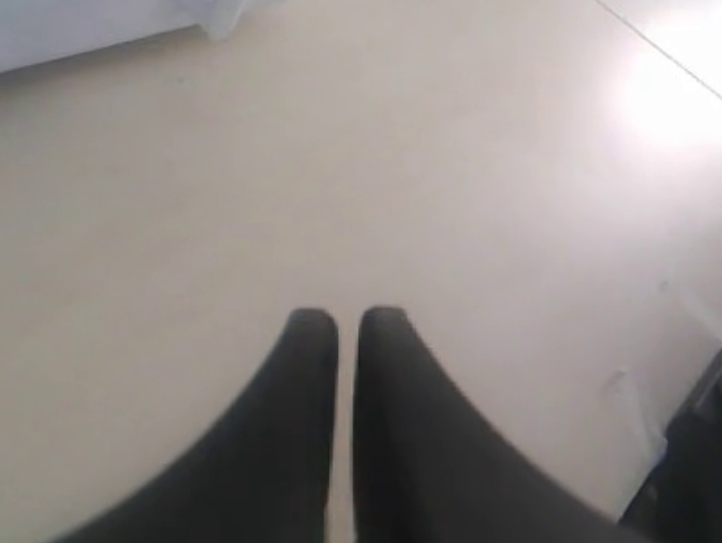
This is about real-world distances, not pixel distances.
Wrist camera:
* **point-to-point distance point <111, 64>–point <715, 183>:** 483 mm
* **foreground pick, point <275, 266> vs point <715, 183>:** point <275, 266>
* **Distance (point <275, 266>, point <657, 181>):** 354 mm
* **point <76, 502> ↔ point <51, 252> distance:** 126 mm
